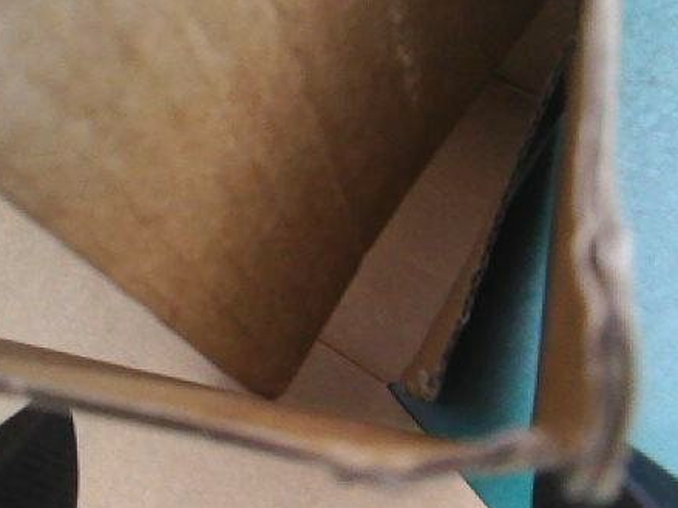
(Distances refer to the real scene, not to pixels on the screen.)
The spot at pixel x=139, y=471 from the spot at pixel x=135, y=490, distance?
Approx. 0.6 cm

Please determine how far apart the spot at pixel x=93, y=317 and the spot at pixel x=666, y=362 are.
Approx. 18.1 cm

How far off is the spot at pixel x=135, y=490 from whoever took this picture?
Approx. 24.7 cm

